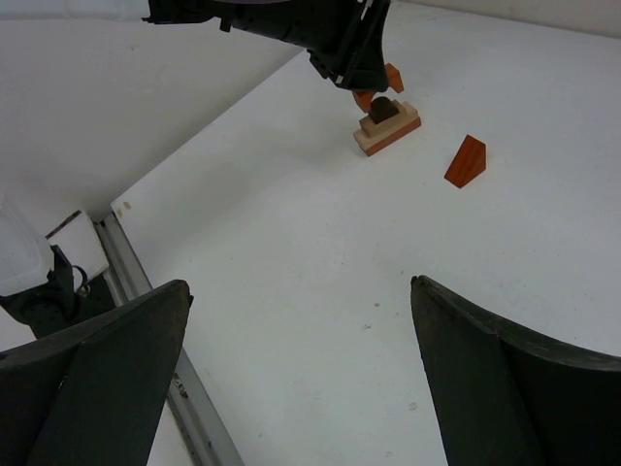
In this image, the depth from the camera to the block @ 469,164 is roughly 0.45 meters.
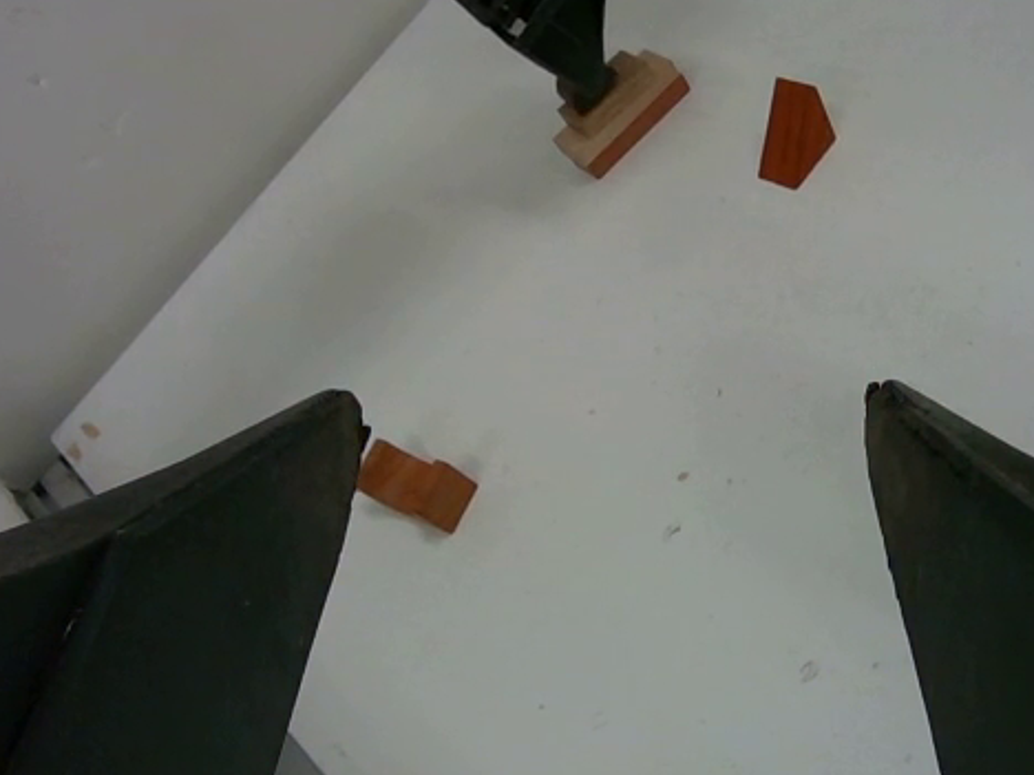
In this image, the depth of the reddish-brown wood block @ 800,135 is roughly 0.49 meters.
